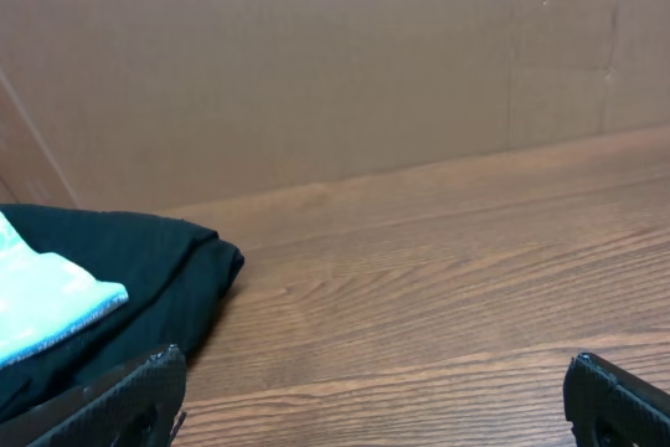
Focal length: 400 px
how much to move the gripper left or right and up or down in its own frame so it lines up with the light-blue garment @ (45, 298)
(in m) It's 0.241 metres left and 0.104 metres down in the gripper's frame.
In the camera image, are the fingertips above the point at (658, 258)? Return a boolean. False.
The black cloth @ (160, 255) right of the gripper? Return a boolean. false
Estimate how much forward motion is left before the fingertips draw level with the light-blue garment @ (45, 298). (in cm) I'd say 16.5 centimetres.
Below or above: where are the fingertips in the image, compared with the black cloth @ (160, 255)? The fingertips appear below the black cloth @ (160, 255) in the image.
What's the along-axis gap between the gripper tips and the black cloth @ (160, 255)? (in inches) Around 9.0 inches forward.
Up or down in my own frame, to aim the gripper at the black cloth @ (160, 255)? For pointing at the black cloth @ (160, 255), the required vertical shift in the gripper frame is down.
